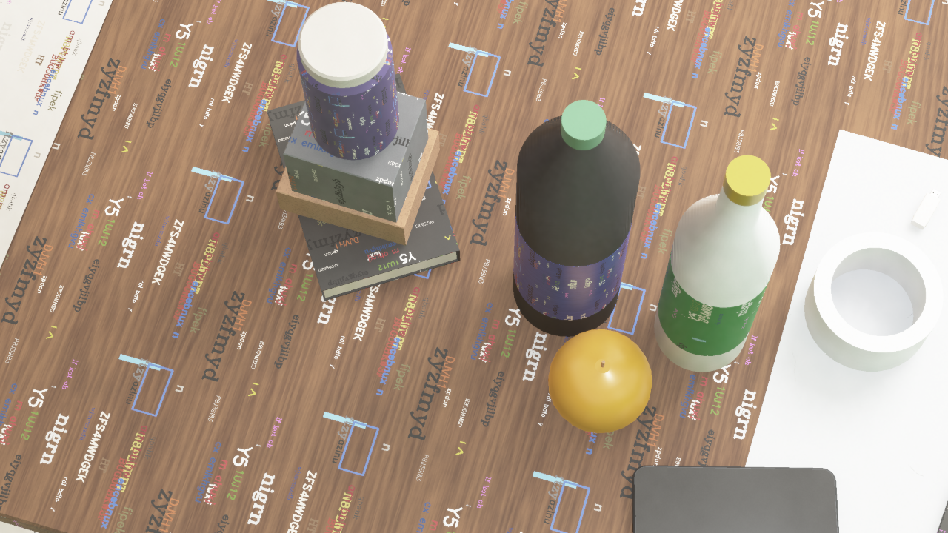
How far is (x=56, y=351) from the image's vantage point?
1.505 meters

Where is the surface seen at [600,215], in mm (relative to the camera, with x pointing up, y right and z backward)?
(36, 88, -1287)

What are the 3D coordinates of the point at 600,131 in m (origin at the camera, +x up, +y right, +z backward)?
(0.090, 0.085, -1.231)

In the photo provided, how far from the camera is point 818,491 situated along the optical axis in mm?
1448

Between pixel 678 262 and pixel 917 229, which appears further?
pixel 917 229

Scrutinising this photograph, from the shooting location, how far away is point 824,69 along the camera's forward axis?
159.6 centimetres

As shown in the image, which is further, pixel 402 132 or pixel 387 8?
pixel 387 8

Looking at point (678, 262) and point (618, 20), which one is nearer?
point (678, 262)

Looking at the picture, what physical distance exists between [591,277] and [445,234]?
173mm

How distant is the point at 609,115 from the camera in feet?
5.187

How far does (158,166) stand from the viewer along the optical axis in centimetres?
156.7

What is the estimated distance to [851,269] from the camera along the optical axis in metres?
1.521

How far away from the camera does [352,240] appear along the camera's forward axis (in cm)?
151.4

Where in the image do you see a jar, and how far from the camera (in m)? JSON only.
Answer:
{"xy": [348, 81], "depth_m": 1.300}

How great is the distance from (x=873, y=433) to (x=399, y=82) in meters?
0.491

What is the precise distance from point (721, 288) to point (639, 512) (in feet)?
0.723

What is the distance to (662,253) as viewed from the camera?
1533mm

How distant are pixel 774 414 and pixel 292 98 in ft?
1.611
